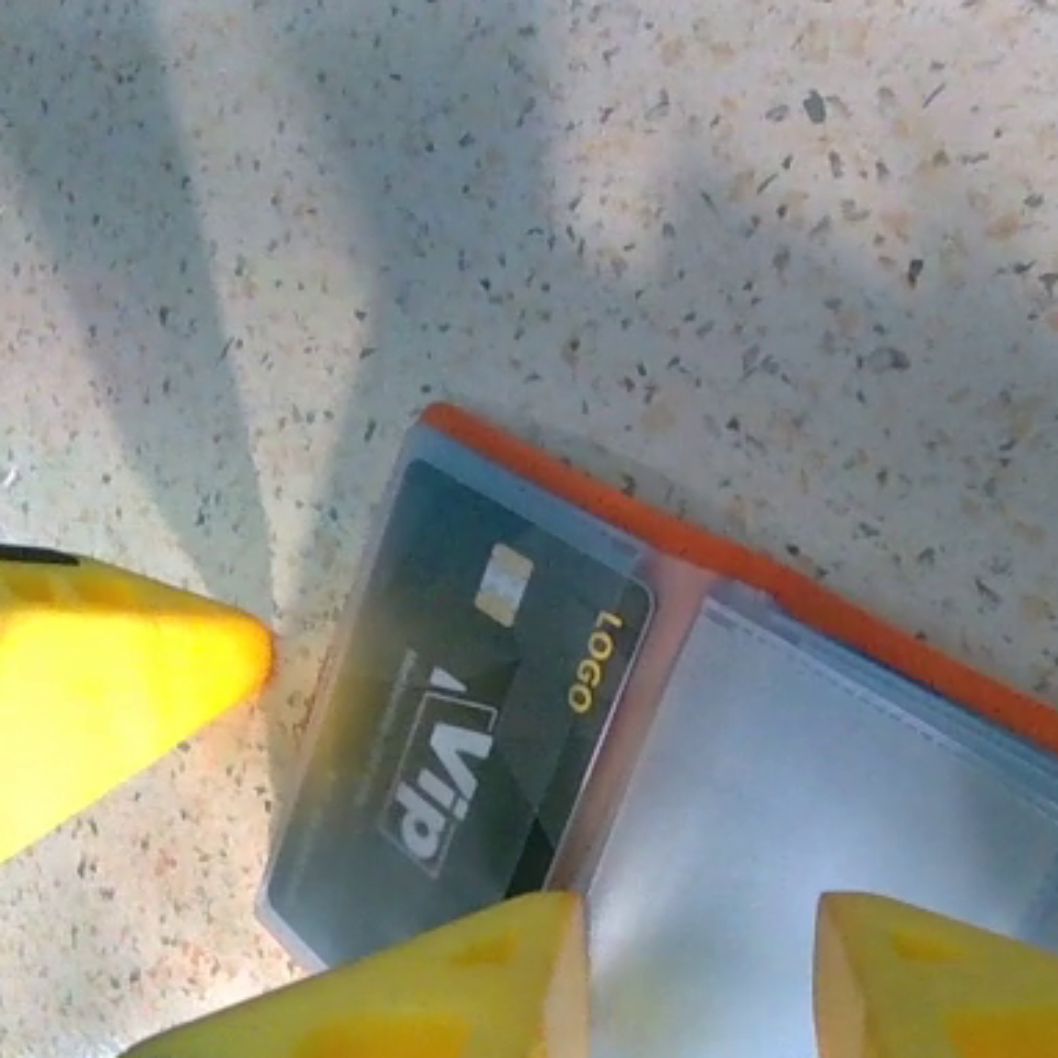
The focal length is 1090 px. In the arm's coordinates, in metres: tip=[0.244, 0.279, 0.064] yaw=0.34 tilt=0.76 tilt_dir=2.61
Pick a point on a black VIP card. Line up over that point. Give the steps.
Black VIP card: at (473, 686)
Spot straight below the gripper: (891, 862)
Error right in the image ≈ -0.066 m
Error up in the image ≈ 0.021 m
Image right, in the arm's axes = (cos(yaw), sin(yaw)) = (cos(0.34), sin(0.34)) = (0.943, 0.333)
Image up, in the arm's axes = (-sin(yaw), cos(yaw)) = (-0.333, 0.943)
Move = error right · image right + error up · image up = -0.066 · (0.943, 0.333) + 0.021 · (-0.333, 0.943) = (-0.069, -0.002) m
Goal = tip + move = (0.244, 0.279) + (-0.069, -0.002) = (0.175, 0.277) m
Length of the move = √((-0.069)² + (-0.002)²) = 0.069 m
Lined up before moving (within 0.02 m)? 0.069 ≥ 0.02, so no
